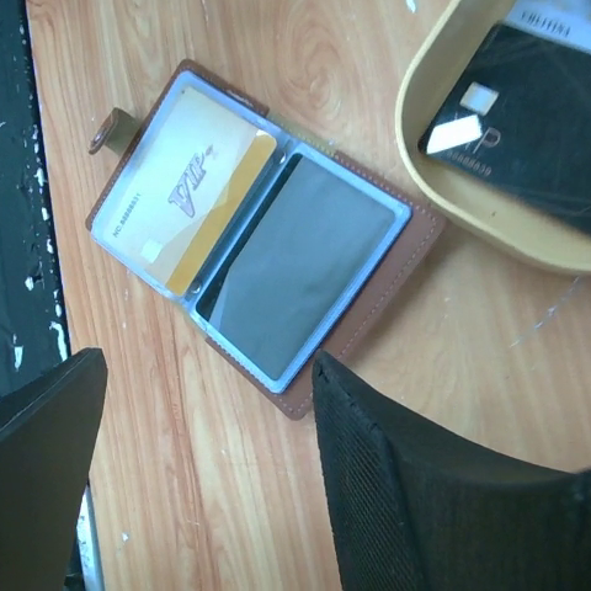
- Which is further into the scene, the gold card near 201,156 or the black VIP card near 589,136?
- the gold card
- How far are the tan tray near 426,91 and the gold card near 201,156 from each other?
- 10.1 centimeters
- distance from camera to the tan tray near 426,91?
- 19.2 centimeters
